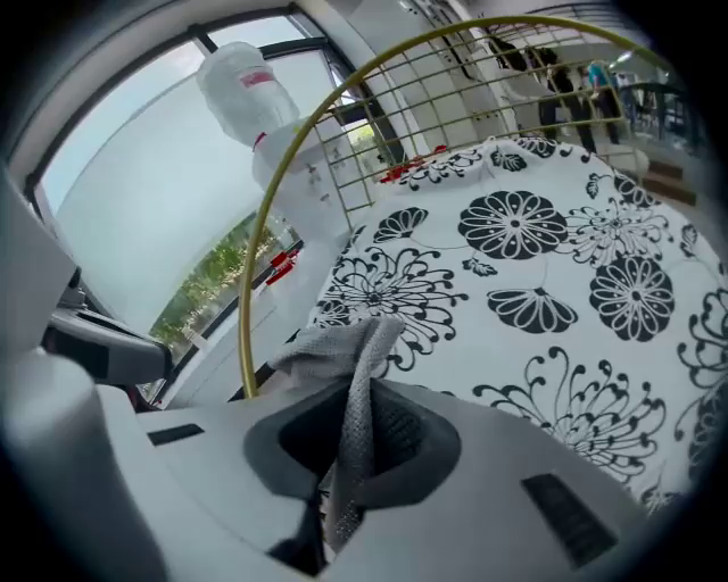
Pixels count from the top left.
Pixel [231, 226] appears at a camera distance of 43.1 inches.
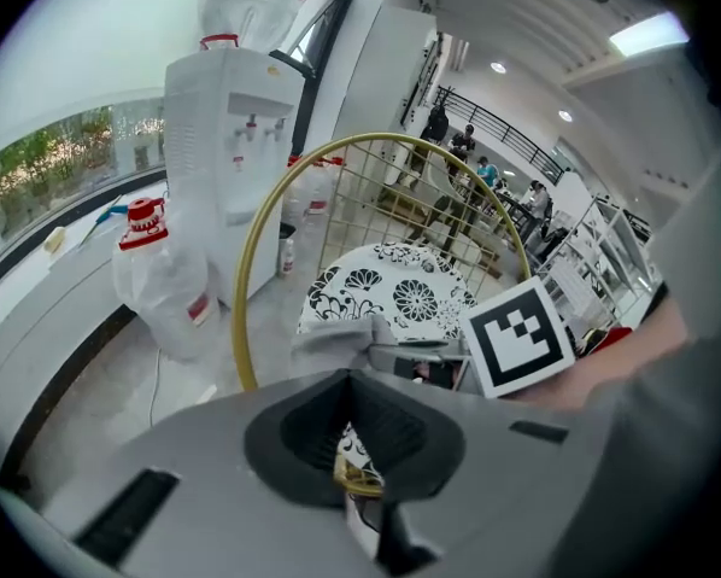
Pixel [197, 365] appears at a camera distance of 26.1 inches.
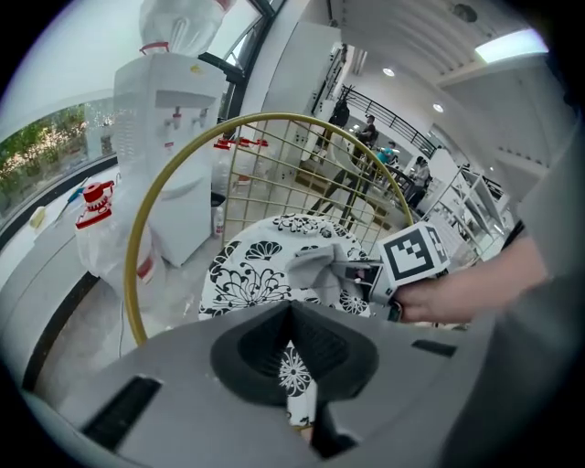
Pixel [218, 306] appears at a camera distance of 8.9 inches.
